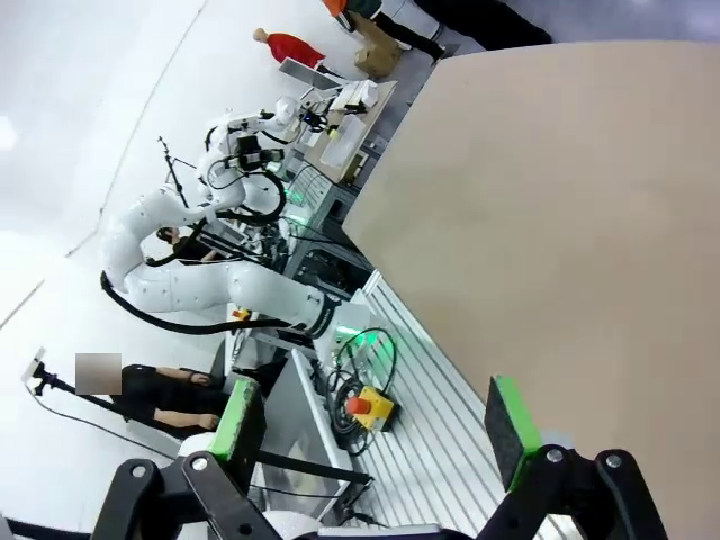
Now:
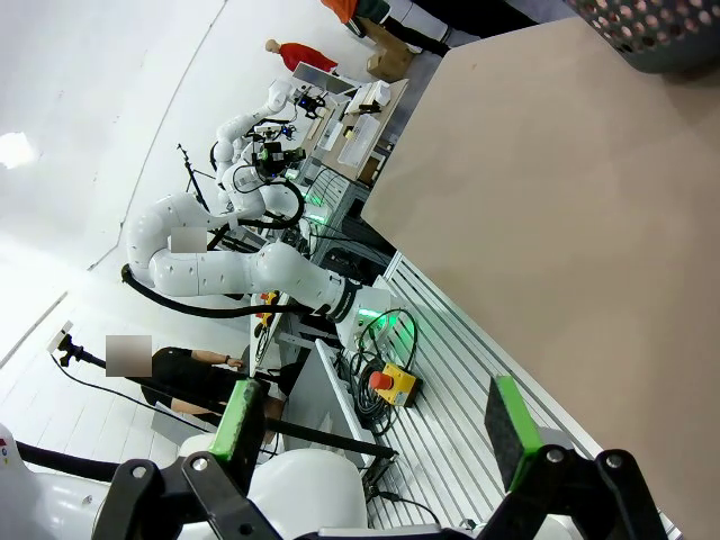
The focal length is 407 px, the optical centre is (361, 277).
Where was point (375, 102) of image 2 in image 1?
[361, 103]
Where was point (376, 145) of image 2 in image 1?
[360, 146]
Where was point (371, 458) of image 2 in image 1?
[346, 484]
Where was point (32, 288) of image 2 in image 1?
[9, 275]
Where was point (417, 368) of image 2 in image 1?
[395, 393]
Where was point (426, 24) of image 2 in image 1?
[418, 21]
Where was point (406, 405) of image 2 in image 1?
[383, 430]
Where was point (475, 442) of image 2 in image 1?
[450, 473]
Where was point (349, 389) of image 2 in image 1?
[325, 405]
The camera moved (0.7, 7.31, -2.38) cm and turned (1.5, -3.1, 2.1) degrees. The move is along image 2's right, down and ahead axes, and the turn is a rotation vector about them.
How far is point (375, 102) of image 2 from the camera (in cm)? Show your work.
Same point in image 1: (361, 103)
Lens distortion: too large to triangulate
Estimated depth ≈ 206.7 cm
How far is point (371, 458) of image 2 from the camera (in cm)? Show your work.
Same point in image 1: (346, 484)
Lens distortion: too large to triangulate
Estimated depth ≈ 84.2 cm
